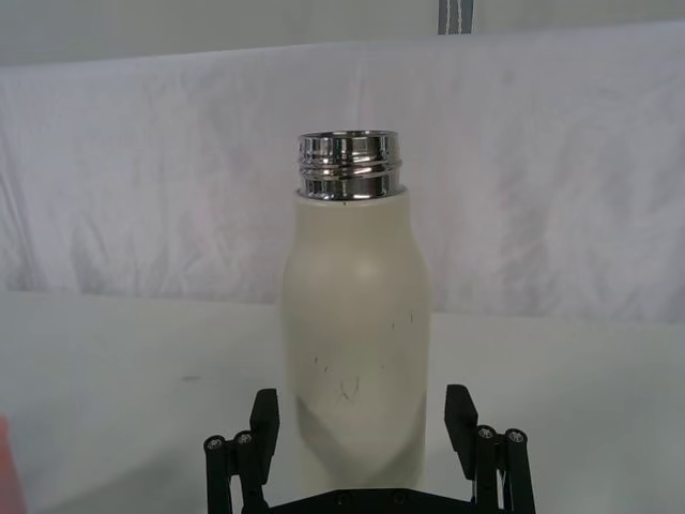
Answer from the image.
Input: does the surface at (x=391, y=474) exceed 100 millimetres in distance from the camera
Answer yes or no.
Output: Yes
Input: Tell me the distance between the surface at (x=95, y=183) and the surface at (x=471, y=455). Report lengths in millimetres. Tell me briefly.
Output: Between the surface at (x=95, y=183) and the surface at (x=471, y=455), the distance is 630 millimetres.
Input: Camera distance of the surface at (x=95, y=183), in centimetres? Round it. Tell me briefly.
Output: Seen from the camera, the surface at (x=95, y=183) lies at a depth of 60 centimetres.
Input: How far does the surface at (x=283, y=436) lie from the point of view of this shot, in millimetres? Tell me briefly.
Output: The surface at (x=283, y=436) lies at roughly 323 millimetres from the camera.
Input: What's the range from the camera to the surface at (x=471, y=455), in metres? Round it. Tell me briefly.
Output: The surface at (x=471, y=455) lies at roughly 0.15 metres from the camera.
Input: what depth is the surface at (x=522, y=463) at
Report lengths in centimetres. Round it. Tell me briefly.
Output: From where the picture was taken, the surface at (x=522, y=463) is about 14 centimetres away.
